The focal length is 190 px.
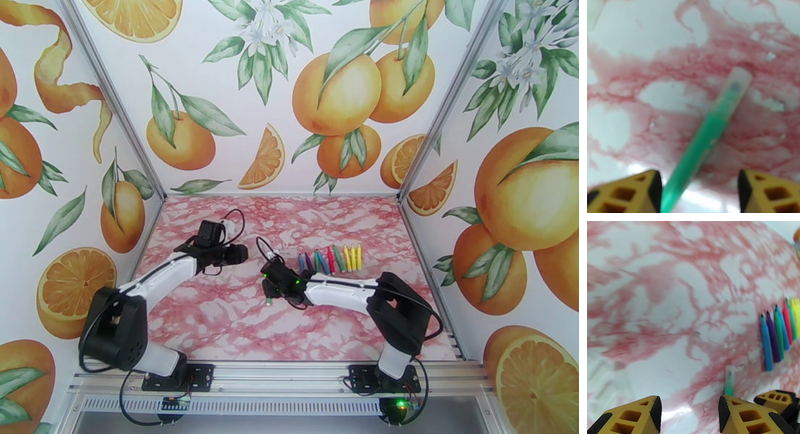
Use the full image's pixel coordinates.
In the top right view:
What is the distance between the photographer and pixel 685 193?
137 mm

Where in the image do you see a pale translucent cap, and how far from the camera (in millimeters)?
(736,86), 131 millimeters

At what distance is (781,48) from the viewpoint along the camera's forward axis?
0.13 m

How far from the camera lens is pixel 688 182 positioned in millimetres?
129

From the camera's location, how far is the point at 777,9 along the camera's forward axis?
4.99 inches

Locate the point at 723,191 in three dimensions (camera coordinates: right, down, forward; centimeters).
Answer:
(2.3, 6.6, 13.2)

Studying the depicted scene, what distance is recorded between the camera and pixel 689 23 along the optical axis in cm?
13.9

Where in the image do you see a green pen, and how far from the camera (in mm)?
(704, 147), 127 mm

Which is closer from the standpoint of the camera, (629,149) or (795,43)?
(795,43)

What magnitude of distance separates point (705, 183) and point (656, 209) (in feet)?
0.19

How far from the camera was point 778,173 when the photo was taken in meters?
0.12

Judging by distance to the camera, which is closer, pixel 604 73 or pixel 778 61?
pixel 778 61

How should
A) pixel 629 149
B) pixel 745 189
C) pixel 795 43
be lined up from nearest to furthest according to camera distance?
pixel 745 189 < pixel 795 43 < pixel 629 149

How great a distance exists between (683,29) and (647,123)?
78mm

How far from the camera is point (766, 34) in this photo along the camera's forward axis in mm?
129

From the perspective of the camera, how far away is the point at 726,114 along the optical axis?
129 mm

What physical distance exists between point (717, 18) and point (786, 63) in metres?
0.06

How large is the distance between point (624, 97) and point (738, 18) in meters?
0.11

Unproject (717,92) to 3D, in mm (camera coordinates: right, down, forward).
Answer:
(17, -10, 134)
